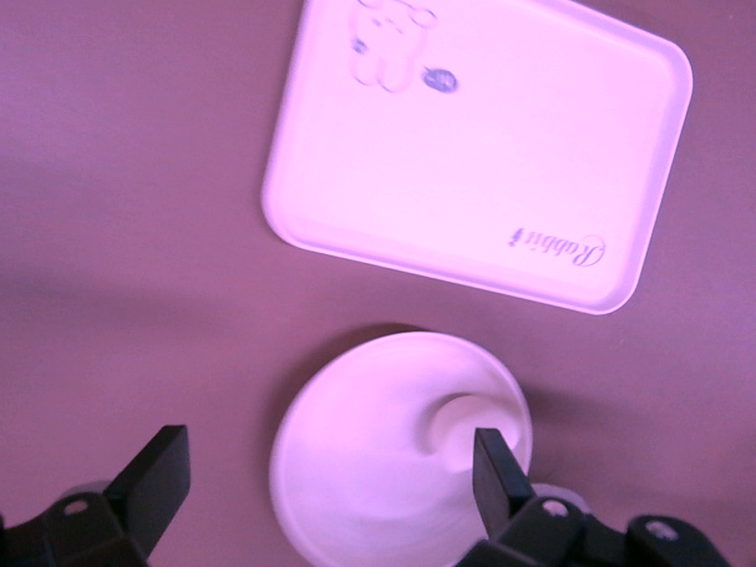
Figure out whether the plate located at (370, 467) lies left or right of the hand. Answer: Right.
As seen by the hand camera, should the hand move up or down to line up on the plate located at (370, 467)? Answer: Down.
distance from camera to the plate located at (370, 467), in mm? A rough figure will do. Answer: 368 mm.
